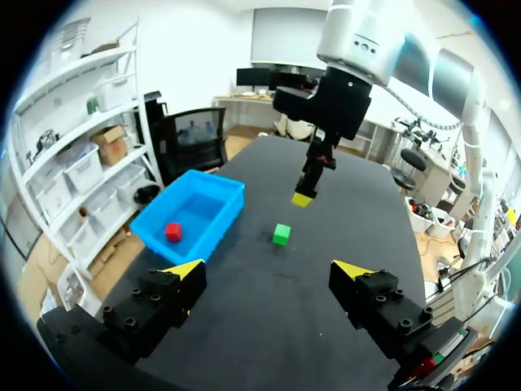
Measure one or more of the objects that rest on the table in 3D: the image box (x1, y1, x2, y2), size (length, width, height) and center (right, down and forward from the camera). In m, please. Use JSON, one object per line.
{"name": "green cube", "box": [273, 224, 291, 246], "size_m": [0.032, 0.030, 0.029], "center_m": [0.044, 0.085, 0.354]}

